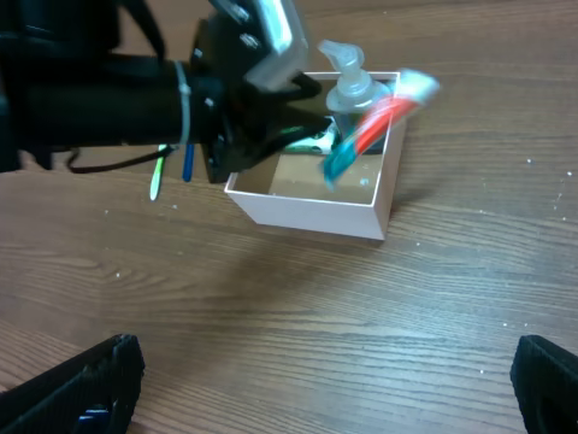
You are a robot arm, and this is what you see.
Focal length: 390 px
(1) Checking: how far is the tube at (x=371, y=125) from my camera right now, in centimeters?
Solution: The camera is separated from the tube at (x=371, y=125) by 36.6 centimeters.
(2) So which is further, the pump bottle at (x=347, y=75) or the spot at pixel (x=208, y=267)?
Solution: Of the pump bottle at (x=347, y=75) and the spot at pixel (x=208, y=267), the one with the larger depth is the spot at pixel (x=208, y=267).
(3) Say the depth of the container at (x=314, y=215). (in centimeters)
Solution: In this image, the depth of the container at (x=314, y=215) is roughly 46.9 centimeters.
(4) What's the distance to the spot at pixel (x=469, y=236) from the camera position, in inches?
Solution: The range from the camera to the spot at pixel (x=469, y=236) is 18.1 inches.
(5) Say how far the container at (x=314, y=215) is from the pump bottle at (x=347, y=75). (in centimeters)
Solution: The 3D distance between the container at (x=314, y=215) and the pump bottle at (x=347, y=75) comes to 16.5 centimeters.
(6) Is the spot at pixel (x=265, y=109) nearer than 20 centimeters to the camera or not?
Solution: No
